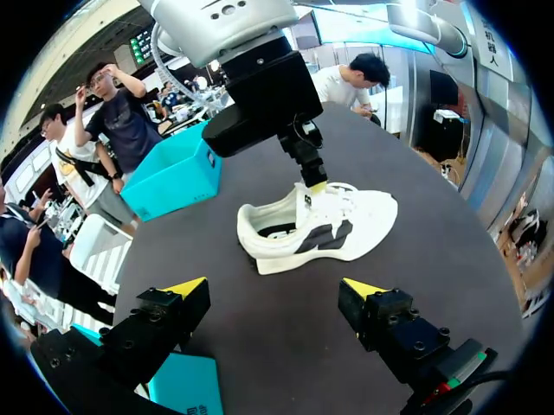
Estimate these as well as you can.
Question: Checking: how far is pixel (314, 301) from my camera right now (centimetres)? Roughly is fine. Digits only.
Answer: 26

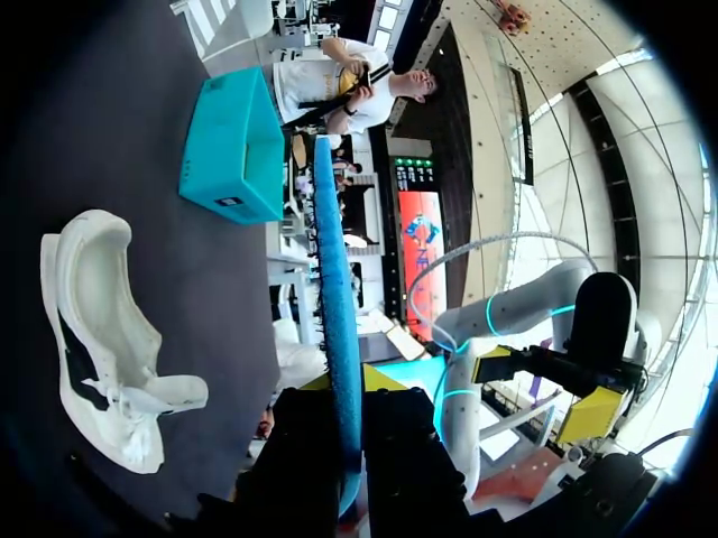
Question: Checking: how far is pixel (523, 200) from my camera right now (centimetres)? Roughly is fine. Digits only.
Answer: 460

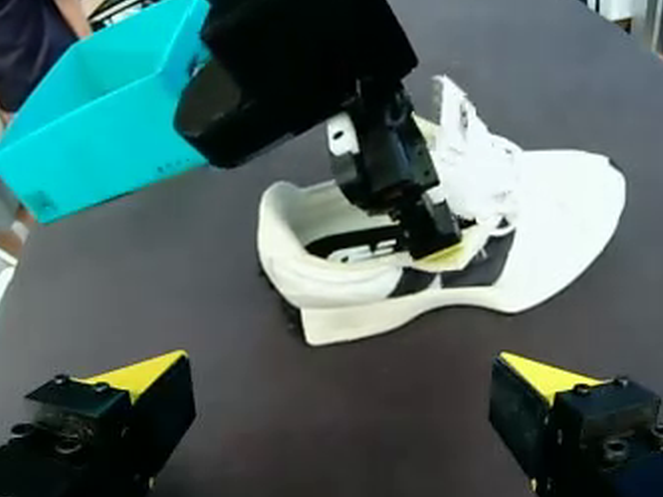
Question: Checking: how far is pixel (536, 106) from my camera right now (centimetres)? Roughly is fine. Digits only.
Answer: 42

